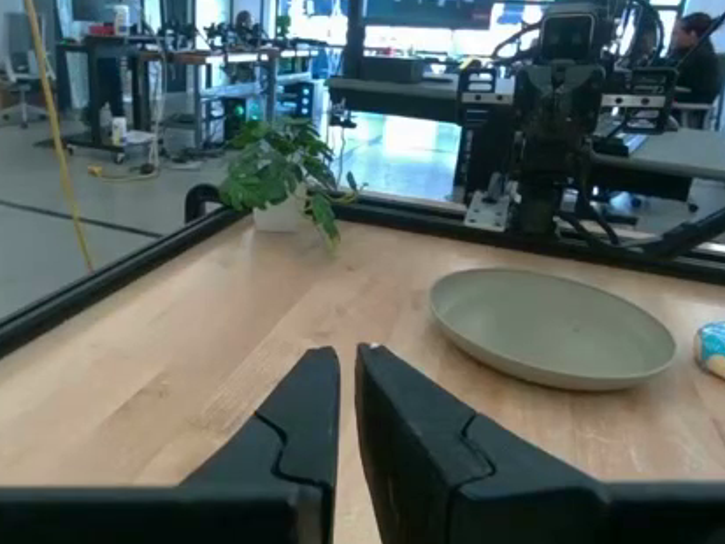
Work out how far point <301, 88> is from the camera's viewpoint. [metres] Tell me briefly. From the viewpoint of this photo, point <301, 88> is 4.293 metres away.
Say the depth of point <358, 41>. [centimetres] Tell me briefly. The z-distance from the camera to point <358, 41> is 114.3 centimetres.
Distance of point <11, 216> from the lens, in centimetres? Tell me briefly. Point <11, 216> has a depth from the camera of 258.7 centimetres.
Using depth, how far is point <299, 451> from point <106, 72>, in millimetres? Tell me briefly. Between point <299, 451> and point <106, 72>, the distance is 4095 millimetres.
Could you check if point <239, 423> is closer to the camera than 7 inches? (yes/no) No.
